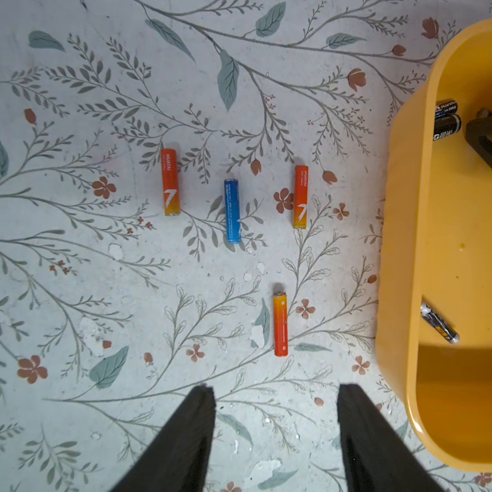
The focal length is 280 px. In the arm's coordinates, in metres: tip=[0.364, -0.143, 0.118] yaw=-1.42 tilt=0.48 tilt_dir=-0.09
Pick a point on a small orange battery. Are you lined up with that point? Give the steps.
Small orange battery: at (279, 301)
Spot straight below the gripper: (266, 314)
Offset right in the image ~ 0.009 m
Offset up in the image ~ 0.011 m
Image right, in the arm's axes = (cos(yaw), sin(yaw)) = (cos(-1.42), sin(-1.42)) = (0.150, -0.989)
Image up, in the arm's axes = (-sin(yaw), cos(yaw)) = (0.989, 0.150)
Move = offset right * image right + offset up * image up = 0.009 * (0.150, -0.989) + 0.011 * (0.989, 0.150) = (0.012, -0.007) m
New position = tip + move = (0.364, -0.143) + (0.012, -0.007) = (0.376, -0.150) m
Distance to move = sqrt(0.012**2 + (-0.007)**2) = 0.014 m
Lined up (within 0.02 m)? 0.014 < 0.02, so yes
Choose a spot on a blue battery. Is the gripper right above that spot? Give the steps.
Blue battery: at (232, 185)
Spot straight below the gripper: (266, 314)
Offset right in the image ~ -0.024 m
Offset up in the image ~ 0.090 m
Image right, in the arm's axes = (cos(yaw), sin(yaw)) = (cos(-1.42), sin(-1.42)) = (0.150, -0.989)
Image up, in the arm's axes = (-sin(yaw), cos(yaw)) = (0.989, 0.150)
Move = offset right * image right + offset up * image up = -0.024 * (0.150, -0.989) + 0.090 * (0.989, 0.150) = (0.085, 0.037) m
New position = tip + move = (0.364, -0.143) + (0.085, 0.037) = (0.449, -0.106) m
Distance to move = sqrt(0.085**2 + 0.037**2) = 0.093 m
Lined up (within 0.02 m)? 0.093 >= 0.02, so no
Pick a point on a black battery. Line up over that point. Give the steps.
Black battery: at (448, 124)
Spot straight below the gripper: (266, 314)
Offset right in the image ~ 0.140 m
Offset up in the image ~ 0.136 m
Image right, in the arm's axes = (cos(yaw), sin(yaw)) = (cos(-1.42), sin(-1.42)) = (0.150, -0.989)
Image up, in the arm's axes = (-sin(yaw), cos(yaw)) = (0.989, 0.150)
Move = offset right * image right + offset up * image up = 0.140 * (0.150, -0.989) + 0.136 * (0.989, 0.150) = (0.156, -0.118) m
New position = tip + move = (0.364, -0.143) + (0.156, -0.118) = (0.520, -0.261) m
Distance to move = sqrt(0.156**2 + (-0.118)**2) = 0.196 m
Lined up already (within 0.02 m)? 0.196 >= 0.02, so no
